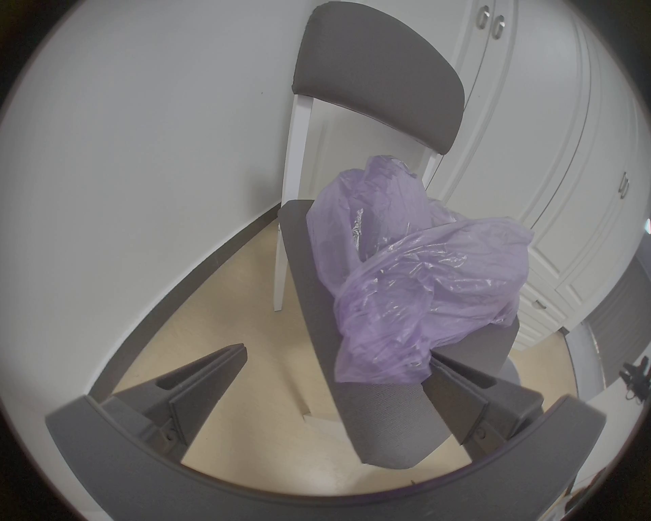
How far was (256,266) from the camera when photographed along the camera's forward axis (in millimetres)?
722

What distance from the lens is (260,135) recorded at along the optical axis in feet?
1.862

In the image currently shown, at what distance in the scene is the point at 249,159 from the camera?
0.587 metres

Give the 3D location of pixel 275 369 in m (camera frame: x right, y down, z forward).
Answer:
(-0.150, 0.323, 0.463)

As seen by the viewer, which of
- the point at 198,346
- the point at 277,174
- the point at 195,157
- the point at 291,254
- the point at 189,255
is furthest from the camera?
the point at 277,174

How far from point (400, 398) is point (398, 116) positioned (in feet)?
1.282

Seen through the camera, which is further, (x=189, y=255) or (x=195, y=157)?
(x=189, y=255)

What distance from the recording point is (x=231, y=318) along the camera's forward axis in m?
0.538

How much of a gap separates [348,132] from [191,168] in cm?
45.5

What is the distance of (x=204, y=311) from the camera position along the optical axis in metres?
0.524

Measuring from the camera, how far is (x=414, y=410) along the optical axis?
9.5 cm

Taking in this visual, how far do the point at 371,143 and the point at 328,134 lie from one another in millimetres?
131

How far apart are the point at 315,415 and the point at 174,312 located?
56.5cm

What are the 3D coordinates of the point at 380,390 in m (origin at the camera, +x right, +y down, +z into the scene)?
(0.040, 0.095, 0.107)

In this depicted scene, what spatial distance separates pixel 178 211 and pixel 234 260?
0.344 metres

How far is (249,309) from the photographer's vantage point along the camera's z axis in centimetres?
57.7

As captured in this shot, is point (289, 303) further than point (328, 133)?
Yes

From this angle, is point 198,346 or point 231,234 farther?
point 231,234

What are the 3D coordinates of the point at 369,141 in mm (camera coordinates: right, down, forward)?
(124, -336, 427)

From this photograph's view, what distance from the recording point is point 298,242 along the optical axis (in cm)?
22.5

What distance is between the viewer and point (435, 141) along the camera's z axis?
30.8cm

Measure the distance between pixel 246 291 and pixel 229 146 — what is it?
514 mm

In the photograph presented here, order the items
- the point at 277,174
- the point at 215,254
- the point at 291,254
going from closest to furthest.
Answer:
the point at 291,254, the point at 215,254, the point at 277,174
